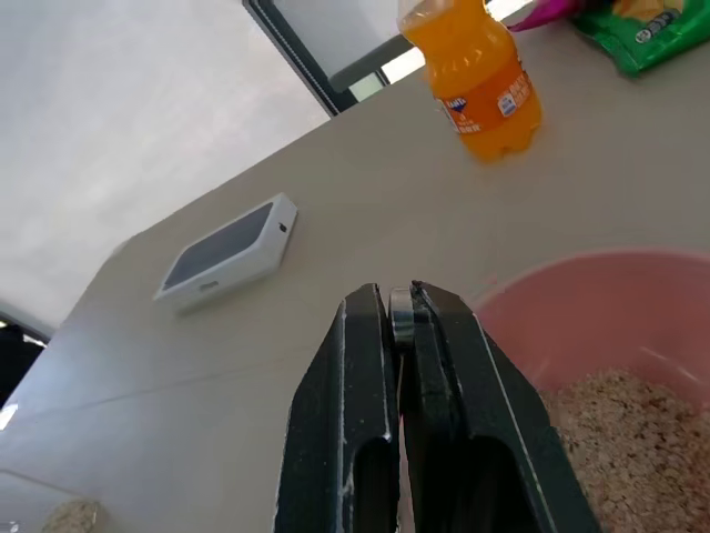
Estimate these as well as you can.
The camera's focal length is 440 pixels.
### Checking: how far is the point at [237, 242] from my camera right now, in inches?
Approximately 18 in

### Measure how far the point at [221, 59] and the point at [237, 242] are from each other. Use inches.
Approximately 20 in

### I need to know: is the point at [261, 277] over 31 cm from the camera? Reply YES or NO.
YES

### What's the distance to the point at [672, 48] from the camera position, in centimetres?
Approximately 28 cm

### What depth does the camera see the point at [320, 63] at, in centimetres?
Approximately 75 cm

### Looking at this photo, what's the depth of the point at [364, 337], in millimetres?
Approximately 72 mm

